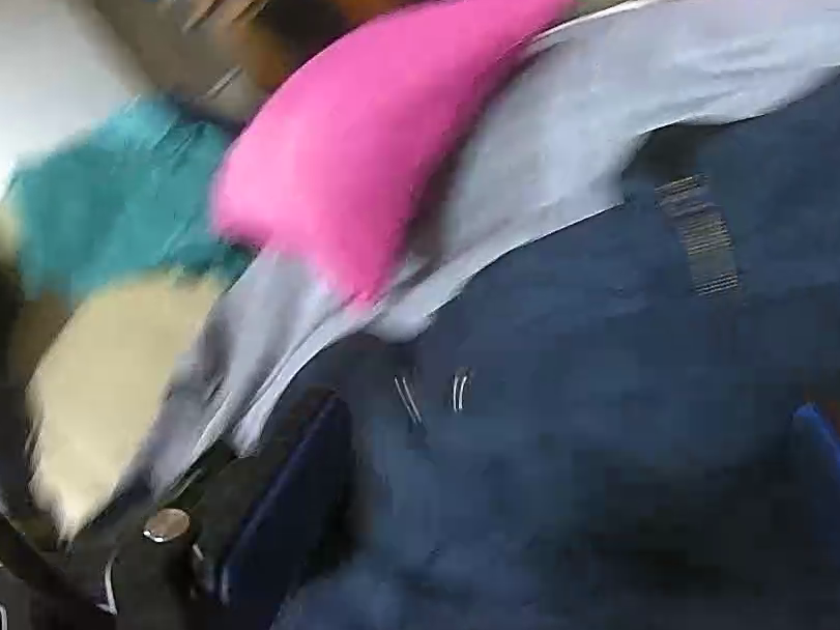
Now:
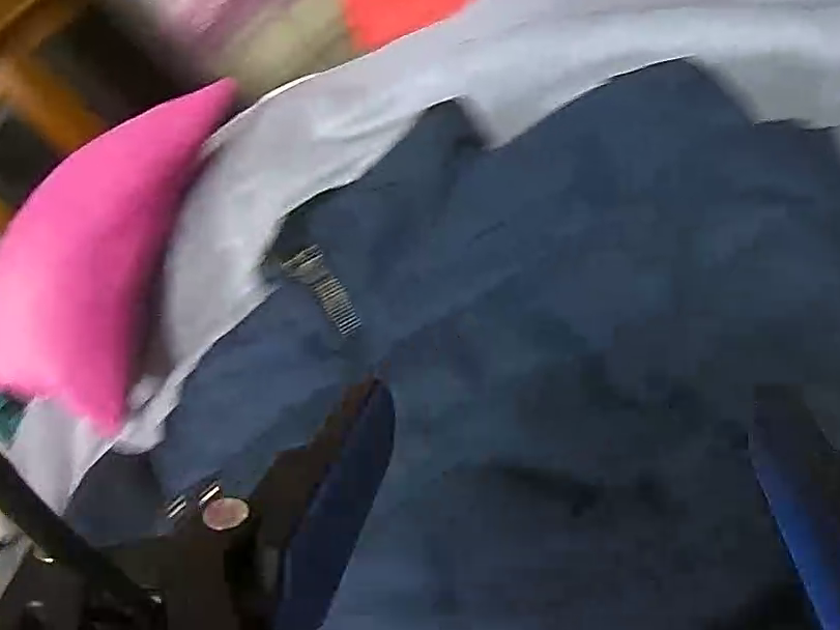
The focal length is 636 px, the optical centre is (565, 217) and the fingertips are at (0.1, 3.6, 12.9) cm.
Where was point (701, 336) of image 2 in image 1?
out of view
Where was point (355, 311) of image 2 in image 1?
[733, 253]
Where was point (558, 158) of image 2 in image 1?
out of view
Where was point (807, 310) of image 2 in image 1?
out of view
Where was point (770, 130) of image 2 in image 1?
out of view
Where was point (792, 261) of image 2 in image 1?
out of view
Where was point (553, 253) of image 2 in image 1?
out of view
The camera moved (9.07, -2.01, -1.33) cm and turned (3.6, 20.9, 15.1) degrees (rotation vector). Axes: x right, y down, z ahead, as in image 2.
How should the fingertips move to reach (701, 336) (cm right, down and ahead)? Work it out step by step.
Match in image 1: out of view, so can't triangulate
Estimated depth ≈ 19.8 cm
Right of the camera ≈ 4.4 cm
Down from the camera ≈ 3.8 cm
From the fingertips = (right, down, depth) - fingertips = (4.4, 3.8, 19.8) - (0.1, 3.6, 12.9) = (4.3, 0.2, 6.9) cm
Between the fingers? no
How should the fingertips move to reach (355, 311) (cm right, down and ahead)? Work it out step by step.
Match in image 1: (733, 253)
Lens distortion: too large to triangulate
Estimated depth ≈ 33.7 cm
Right of the camera ≈ -11.6 cm
Down from the camera ≈ 5.2 cm
From the fingertips = (right, down, depth) - fingertips = (-11.6, 5.2, 33.7) - (0.1, 3.6, 12.9) = (-11.7, 1.6, 20.8) cm
Between the fingers? no
